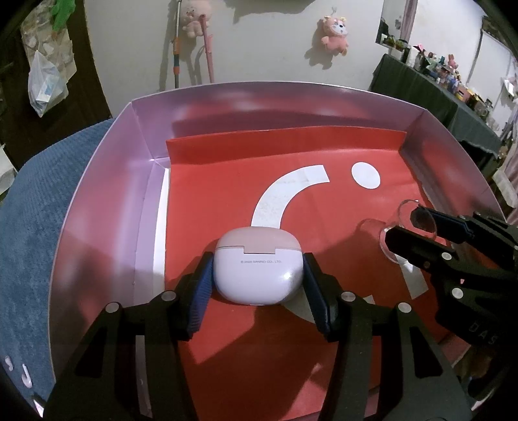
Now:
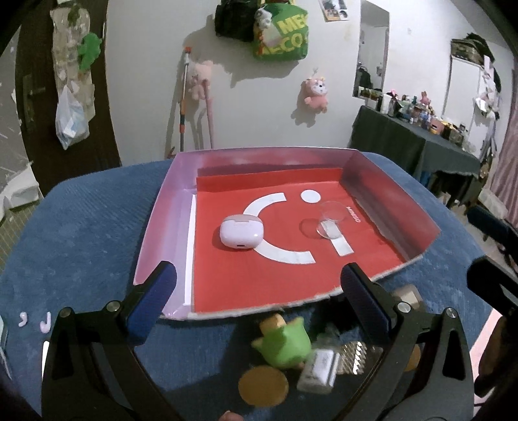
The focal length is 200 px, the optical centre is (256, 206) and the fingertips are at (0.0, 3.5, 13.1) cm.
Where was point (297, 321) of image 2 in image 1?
out of view
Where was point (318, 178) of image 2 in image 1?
[370, 143]
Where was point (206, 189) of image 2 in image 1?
[186, 160]
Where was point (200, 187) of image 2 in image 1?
[176, 158]
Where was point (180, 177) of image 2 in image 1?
[142, 138]
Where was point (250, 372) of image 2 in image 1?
out of view
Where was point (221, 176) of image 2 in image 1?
[214, 135]
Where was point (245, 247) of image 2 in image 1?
[266, 304]
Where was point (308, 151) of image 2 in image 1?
[354, 98]
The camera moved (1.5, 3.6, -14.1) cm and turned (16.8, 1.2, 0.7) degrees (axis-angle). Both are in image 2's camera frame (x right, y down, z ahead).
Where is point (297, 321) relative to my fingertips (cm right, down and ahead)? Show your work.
Same point in image 1: out of view, so can't triangulate
Estimated depth ≈ 14.1 cm
Right of the camera ≈ 3.3 cm
Down from the camera ≈ 9.3 cm
From the fingertips = (right, down, depth) - fingertips = (3.3, 9.3, 14.1) - (0.0, 3.5, 13.1) = (3.3, 5.8, 1.0) cm
Would closing now pinch that exact spot? no
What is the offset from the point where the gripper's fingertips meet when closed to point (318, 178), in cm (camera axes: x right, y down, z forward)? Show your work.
Same point in image 1: (370, 143)
Lens distortion: too large to triangulate
Estimated depth ≈ 34.4 cm
Right of the camera ≈ 11.0 cm
Down from the camera ≈ -5.1 cm
From the fingertips = (right, down, depth) - fingertips = (11.0, -5.1, 34.4) - (0.0, 3.5, 13.1) = (11.0, -8.6, 21.3) cm
Would closing now pinch that exact spot? no
